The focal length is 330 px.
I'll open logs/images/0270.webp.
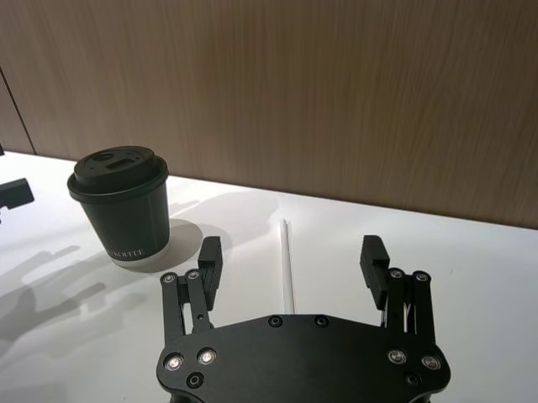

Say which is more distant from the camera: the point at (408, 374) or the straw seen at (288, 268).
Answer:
I'd go with the straw seen at (288, 268).
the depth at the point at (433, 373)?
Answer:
Looks like 10.1 centimeters.
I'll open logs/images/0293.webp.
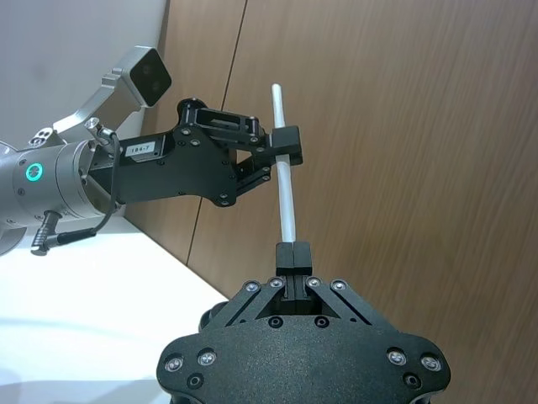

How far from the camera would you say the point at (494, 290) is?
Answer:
34.8 centimeters.
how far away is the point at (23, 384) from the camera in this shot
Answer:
Looks like 35.4 centimeters.
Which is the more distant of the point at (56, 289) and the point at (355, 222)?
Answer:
The point at (56, 289) is the farther one.
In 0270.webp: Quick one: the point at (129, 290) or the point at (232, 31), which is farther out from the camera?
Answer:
The point at (232, 31), by depth.
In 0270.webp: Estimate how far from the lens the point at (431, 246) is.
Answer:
It's 37.7 centimeters away.
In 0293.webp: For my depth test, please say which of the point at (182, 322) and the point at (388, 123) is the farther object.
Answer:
The point at (182, 322), by depth.
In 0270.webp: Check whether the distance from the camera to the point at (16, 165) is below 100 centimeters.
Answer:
yes
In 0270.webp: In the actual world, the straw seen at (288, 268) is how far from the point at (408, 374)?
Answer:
That's roughly 24.8 centimeters.
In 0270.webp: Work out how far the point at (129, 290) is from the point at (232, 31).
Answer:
Somewhere around 30.5 centimeters.
